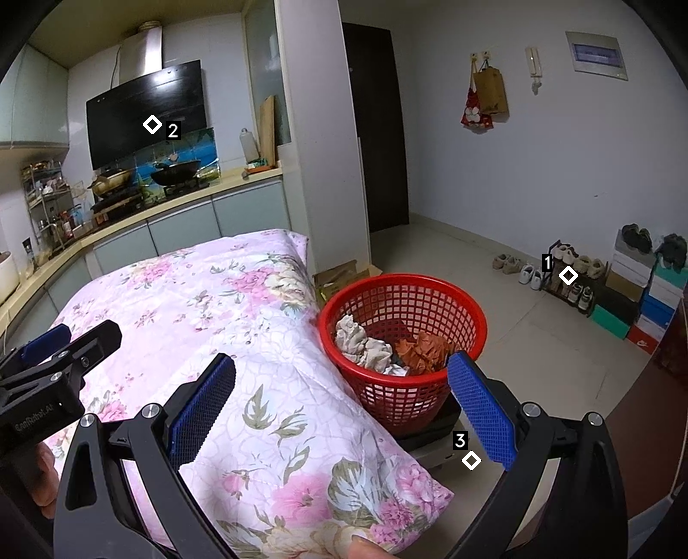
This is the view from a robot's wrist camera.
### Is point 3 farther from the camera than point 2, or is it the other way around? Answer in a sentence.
Of point 3 and point 2, the more distant from the viewpoint is point 2.

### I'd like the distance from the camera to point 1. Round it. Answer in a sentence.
Along the camera's viewing axis, point 1 is 114 cm out.

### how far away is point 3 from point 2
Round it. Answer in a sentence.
Point 3 lies at a distance from point 2 of about 231 cm.

